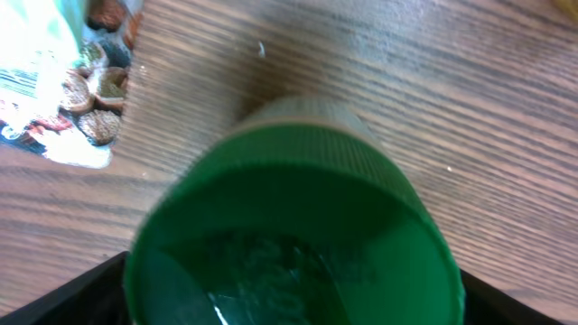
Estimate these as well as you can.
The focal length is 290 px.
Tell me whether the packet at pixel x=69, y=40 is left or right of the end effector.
left
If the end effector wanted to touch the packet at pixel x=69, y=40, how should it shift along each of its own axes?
6.2 cm to the left, then 6.8 cm up, then 1.7 cm forward
